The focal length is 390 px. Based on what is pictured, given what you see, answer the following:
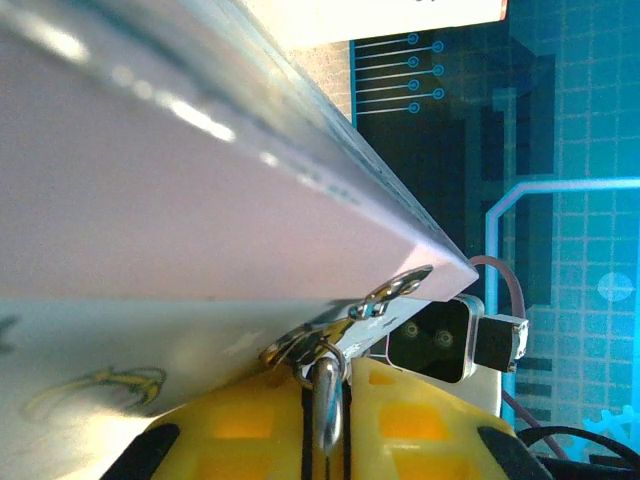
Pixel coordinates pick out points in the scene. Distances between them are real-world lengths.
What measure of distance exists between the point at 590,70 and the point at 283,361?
2.209ft

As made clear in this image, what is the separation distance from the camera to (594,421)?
60.0cm

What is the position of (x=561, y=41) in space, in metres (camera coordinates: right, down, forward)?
(0.354, -0.290, 0.564)

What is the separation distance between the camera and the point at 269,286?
0.060m

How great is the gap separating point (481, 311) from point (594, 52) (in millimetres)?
566

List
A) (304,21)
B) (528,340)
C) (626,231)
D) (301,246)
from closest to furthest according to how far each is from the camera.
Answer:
(301,246), (304,21), (626,231), (528,340)

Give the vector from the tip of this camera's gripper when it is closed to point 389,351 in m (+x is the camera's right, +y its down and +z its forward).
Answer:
(0.035, 0.025, 0.112)

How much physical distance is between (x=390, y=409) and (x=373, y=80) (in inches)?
26.18

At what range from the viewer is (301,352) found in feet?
0.285

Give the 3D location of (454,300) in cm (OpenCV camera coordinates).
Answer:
(6.5, 3.0, 18.9)

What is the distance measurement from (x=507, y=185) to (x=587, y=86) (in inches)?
6.84

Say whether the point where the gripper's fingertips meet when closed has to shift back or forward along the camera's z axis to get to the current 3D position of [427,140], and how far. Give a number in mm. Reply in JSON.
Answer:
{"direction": "forward", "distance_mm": 547}

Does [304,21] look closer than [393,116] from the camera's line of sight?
Yes

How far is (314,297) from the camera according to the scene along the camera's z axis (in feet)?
0.234

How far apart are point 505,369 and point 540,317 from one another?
50.6 centimetres

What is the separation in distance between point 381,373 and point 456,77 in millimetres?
639

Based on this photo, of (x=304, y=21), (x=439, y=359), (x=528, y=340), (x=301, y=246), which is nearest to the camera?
(x=301, y=246)

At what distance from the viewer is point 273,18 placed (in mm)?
338

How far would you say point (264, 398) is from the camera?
2.80 inches

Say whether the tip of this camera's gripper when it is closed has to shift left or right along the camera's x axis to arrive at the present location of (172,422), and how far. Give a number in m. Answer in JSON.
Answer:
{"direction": "left", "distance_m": 0.026}

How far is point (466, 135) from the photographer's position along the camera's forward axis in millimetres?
619

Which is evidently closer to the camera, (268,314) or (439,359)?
(268,314)

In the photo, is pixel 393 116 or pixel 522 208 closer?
pixel 522 208

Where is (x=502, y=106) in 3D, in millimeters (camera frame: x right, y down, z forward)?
(282, -206, 598)

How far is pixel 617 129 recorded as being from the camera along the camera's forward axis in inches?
21.74

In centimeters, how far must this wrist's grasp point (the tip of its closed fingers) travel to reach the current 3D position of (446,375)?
11.8

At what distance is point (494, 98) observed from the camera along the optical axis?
0.601 meters
